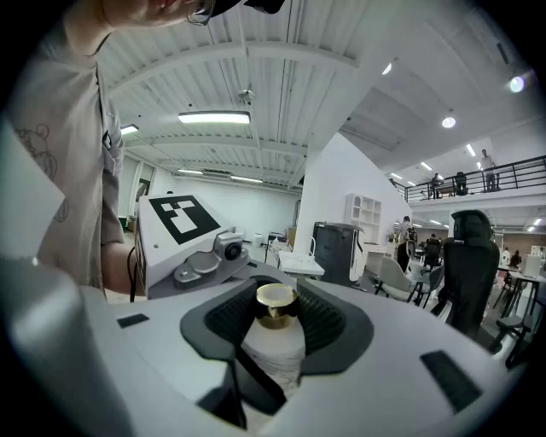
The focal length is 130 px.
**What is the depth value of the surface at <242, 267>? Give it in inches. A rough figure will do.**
6 inches

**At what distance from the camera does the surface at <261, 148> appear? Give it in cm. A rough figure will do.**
247 centimetres

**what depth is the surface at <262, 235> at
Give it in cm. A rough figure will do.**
534 centimetres

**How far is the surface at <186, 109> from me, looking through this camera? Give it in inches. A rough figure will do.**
62 inches

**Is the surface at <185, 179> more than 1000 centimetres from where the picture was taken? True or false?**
false

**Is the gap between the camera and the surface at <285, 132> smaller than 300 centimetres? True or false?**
true

